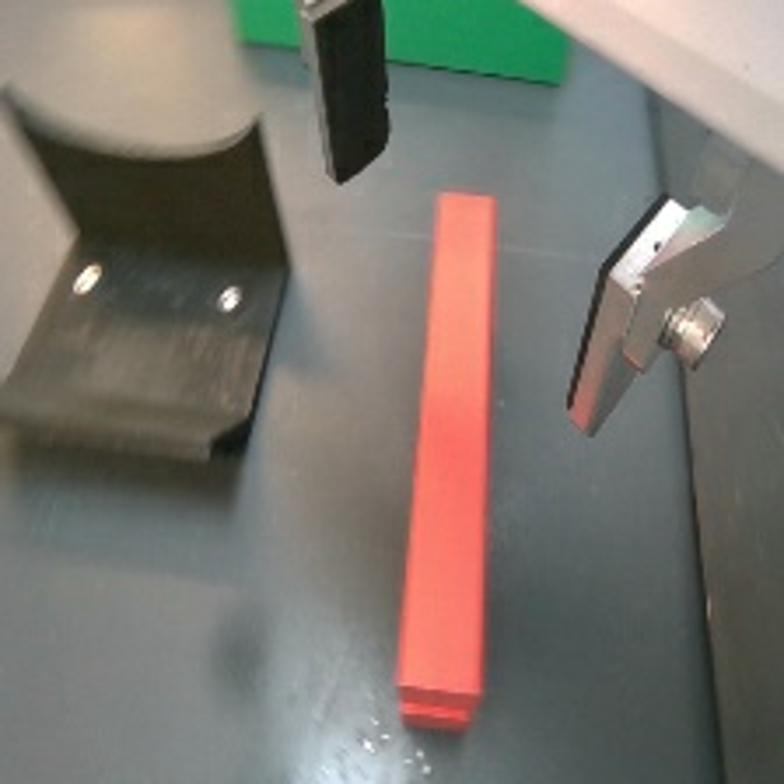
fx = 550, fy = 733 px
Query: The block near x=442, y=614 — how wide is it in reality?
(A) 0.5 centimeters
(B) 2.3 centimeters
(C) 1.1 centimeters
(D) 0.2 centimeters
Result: B
